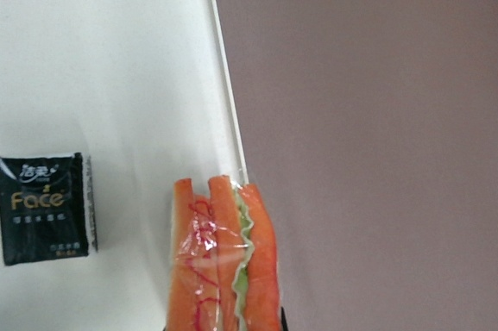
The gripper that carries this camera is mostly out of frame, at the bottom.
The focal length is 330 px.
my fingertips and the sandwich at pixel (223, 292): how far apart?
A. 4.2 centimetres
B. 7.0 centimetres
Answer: A
